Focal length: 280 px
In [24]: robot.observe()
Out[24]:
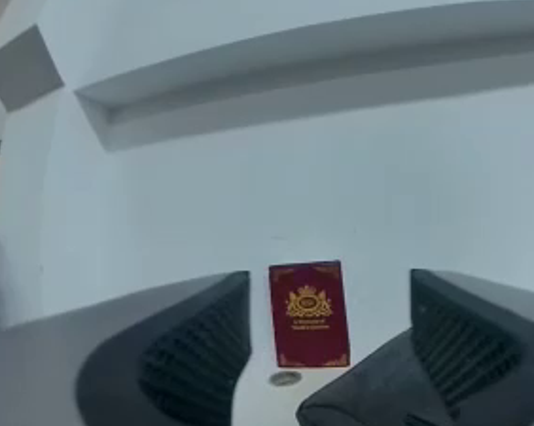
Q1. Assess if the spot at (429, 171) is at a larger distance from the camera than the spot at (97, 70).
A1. Nope

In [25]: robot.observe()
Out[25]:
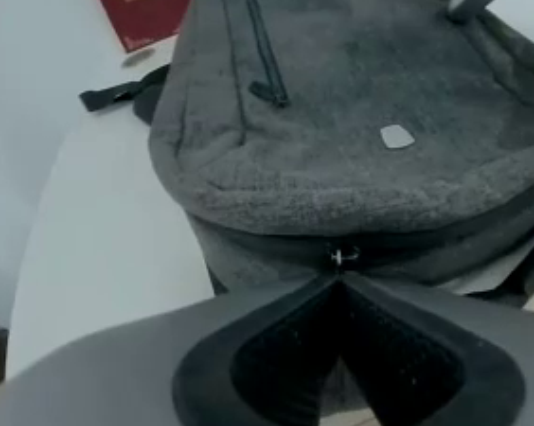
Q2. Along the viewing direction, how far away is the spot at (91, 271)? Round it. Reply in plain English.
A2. Around 26 centimeters.

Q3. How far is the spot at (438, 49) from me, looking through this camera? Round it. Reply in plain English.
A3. Maybe 17 centimeters.

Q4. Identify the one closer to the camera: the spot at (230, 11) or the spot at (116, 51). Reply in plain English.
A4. The spot at (230, 11), by the look of it.

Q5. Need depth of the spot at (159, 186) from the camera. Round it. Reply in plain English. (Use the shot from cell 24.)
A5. Looks like 84 centimeters.

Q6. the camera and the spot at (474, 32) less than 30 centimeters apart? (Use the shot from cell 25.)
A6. Yep

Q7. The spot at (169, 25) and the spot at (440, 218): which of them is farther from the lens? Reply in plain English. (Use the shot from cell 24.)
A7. The farther one is the spot at (169, 25).

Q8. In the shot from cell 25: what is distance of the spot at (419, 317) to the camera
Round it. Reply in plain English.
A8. Roughly 7 centimeters from the viewpoint.

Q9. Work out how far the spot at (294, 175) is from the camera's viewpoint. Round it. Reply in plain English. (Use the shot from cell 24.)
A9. Somewhere near 70 centimeters.

